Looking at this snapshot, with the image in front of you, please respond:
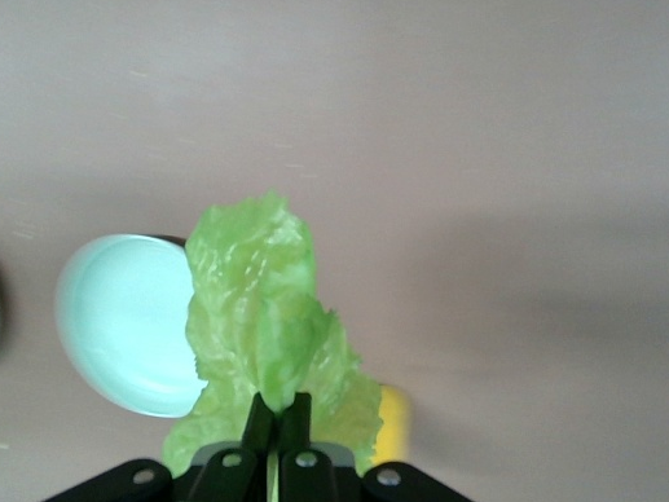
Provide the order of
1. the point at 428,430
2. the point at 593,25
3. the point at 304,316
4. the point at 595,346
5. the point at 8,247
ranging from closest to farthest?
1. the point at 304,316
2. the point at 593,25
3. the point at 595,346
4. the point at 428,430
5. the point at 8,247

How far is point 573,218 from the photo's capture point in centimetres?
41.1

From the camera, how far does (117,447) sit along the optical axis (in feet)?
1.918

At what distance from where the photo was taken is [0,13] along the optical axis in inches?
18.61

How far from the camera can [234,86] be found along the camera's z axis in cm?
44.2

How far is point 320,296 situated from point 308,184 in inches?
4.23

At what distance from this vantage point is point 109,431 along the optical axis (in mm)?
581

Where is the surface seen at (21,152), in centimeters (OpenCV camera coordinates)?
(-32.8, -10.4, 50.8)

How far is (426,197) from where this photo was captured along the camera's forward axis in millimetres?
432

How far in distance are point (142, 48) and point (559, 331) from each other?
0.451 meters

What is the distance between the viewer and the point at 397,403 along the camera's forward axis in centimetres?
47.7

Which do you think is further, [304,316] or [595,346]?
[595,346]

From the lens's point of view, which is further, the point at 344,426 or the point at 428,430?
the point at 428,430

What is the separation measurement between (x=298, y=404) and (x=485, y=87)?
1.094ft

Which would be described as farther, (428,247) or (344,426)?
(428,247)

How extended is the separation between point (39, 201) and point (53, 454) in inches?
12.69

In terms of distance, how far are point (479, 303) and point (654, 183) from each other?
6.48 inches

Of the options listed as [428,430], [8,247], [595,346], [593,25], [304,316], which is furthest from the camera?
[8,247]

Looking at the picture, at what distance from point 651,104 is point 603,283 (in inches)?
5.68

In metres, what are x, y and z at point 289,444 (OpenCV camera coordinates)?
(-0.012, 0.049, 0.128)

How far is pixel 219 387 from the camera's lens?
160 millimetres

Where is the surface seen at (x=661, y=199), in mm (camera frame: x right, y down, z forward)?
(255, -40, 394)

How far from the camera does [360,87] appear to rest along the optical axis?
0.420 m
